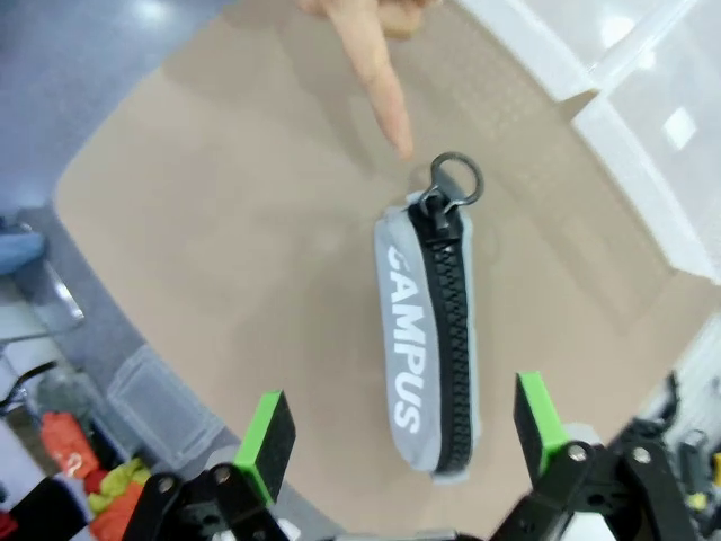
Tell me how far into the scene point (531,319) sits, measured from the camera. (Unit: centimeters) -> 35.1 cm.
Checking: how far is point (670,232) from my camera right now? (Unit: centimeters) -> 31.0 cm.
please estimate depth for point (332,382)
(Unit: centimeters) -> 35.0 cm.
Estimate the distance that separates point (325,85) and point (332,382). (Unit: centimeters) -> 26.1 cm.
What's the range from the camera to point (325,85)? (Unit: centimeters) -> 33.0 cm.
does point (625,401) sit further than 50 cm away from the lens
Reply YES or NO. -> NO.
